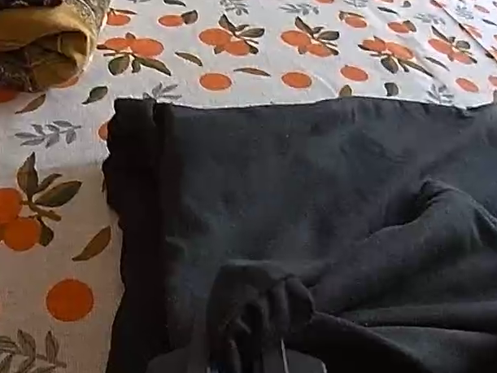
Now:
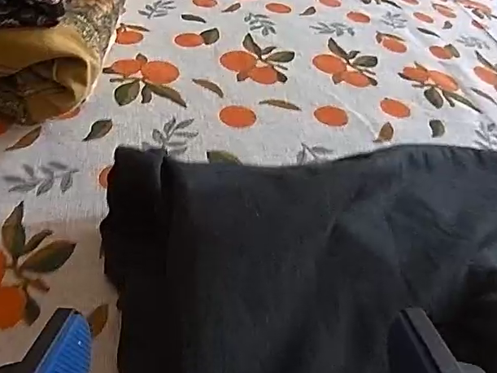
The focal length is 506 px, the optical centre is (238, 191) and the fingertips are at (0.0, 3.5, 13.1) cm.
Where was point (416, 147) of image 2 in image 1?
[368, 99]
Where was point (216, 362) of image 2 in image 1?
[200, 260]
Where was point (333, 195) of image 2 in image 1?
[293, 126]
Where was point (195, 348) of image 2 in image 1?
[185, 243]
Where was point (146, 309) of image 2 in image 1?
[142, 226]
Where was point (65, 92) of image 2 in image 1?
[67, 61]
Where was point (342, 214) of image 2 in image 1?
[301, 144]
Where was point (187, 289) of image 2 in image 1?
[177, 200]
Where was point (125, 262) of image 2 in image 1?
[124, 191]
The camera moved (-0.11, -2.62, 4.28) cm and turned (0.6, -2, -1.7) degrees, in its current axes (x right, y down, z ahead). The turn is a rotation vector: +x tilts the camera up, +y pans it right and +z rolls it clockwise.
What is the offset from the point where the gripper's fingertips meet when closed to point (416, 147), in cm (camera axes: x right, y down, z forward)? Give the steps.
In image 1: (368, 99)
Lens distortion: small
Corrected for the turn = (368, 99) rotated by (-0.6, 2, 1.7) degrees = (389, 108)
Shift in y = 108 - 147 = -39 px
Pixels from centre = 108 - 191 = -83 px
Depth = (focal length * move down - pixels from centre * move ahead) / shift = (506 * (-2.62) - (-83) * 4.28) / (-39) = (-1325.72 - (-355.24)) / (-39) = -970.48 / (-39) = 24.9 cm
Right of the camera ≈ 9.3 cm
Down from the camera ≈ -2.3 cm
From the fingertips = (right, down, depth) - fingertips = (9.3, -2.3, 24.9) - (0.0, 3.5, 13.1) = (9.3, -5.8, 11.8) cm
Would closing now pinch that exact spot? no
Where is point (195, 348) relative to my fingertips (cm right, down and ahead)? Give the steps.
In image 1: (185, 243)
Lens distortion: small
Corrected for the turn = (185, 243) rotated by (-0.6, 2, 1.7) degrees = (201, 247)
Shift in y = 247 - 348 = -101 px
Pixels from centre = 247 - 191 = 56 px
Depth = (focal length * move down - pixels from centre * move ahead) / shift = (506 * (-2.62) - 56 * 4.28) / (-101) = (-1325.72 - 239.68) / (-101) = -1565.4 / (-101) = 15.5 cm
Right of the camera ≈ -1.3 cm
Down from the camera ≈ 5.0 cm
From the fingertips = (right, down, depth) - fingertips = (-1.3, 5.0, 15.5) - (0.0, 3.5, 13.1) = (-1.3, 1.5, 2.4) cm
Would closing now pinch that exact spot? no
